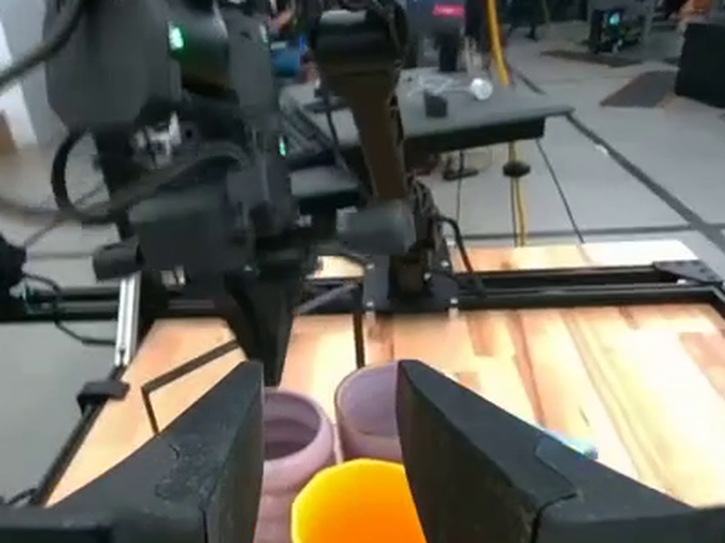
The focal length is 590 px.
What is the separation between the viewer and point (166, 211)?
265mm

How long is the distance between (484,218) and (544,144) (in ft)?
5.063

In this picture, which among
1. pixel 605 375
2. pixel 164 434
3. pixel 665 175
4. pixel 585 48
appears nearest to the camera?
pixel 164 434

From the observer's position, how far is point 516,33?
7.200m

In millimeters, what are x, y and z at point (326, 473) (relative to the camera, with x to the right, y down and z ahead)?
(-23, 127, 366)

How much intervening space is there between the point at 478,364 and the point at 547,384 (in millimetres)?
76

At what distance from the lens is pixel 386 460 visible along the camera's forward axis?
0.391 meters

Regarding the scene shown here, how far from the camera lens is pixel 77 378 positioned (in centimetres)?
214.8

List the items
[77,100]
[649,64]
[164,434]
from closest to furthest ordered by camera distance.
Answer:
[164,434] → [77,100] → [649,64]

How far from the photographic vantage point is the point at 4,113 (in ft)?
15.115

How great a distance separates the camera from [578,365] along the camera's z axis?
690 mm

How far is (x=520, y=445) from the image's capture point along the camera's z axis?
7.4 centimetres

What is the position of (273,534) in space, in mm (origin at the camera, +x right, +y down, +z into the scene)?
(-60, 178, 386)

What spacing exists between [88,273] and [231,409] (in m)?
3.243

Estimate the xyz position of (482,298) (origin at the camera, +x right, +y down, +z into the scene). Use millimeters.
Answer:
(156, 37, 808)

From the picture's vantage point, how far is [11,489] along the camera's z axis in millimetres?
1655

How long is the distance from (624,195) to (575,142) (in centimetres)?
109.7

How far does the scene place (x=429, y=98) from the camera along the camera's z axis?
119.0cm

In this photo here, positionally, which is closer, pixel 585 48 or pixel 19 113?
pixel 19 113

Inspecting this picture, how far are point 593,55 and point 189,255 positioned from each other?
7.663 m

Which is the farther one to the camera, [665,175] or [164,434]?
[665,175]

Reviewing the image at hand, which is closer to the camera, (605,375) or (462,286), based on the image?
(605,375)

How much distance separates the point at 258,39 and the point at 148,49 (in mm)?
90
